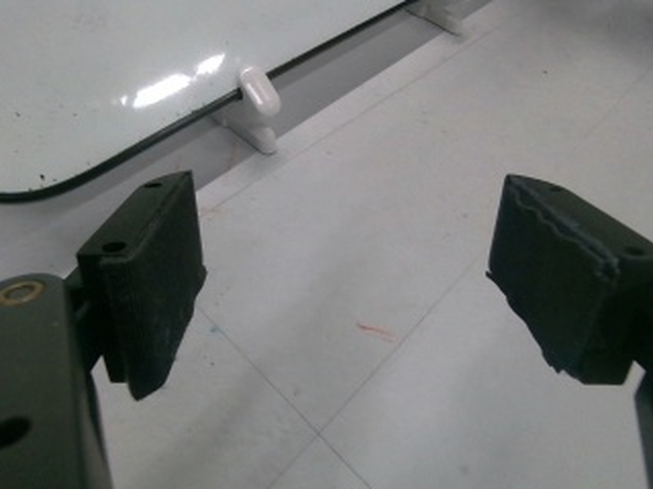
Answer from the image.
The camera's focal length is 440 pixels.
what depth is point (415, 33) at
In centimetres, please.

28.7 cm

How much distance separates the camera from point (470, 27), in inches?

11.9 in

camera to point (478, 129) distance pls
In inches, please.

9.5 in

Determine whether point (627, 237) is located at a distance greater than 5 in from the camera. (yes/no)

no

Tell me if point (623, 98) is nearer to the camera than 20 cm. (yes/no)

no

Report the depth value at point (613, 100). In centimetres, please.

27.8 cm

